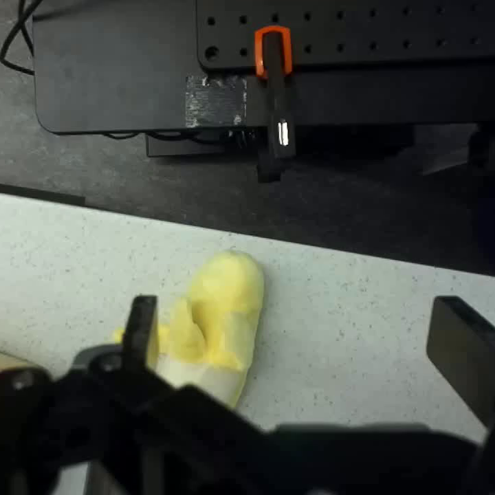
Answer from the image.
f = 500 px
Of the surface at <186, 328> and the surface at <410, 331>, the surface at <186, 328> is higher.
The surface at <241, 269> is 4.3 cm above the counter.
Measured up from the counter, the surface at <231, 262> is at 4.0 cm.
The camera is 37.7 cm above the counter.
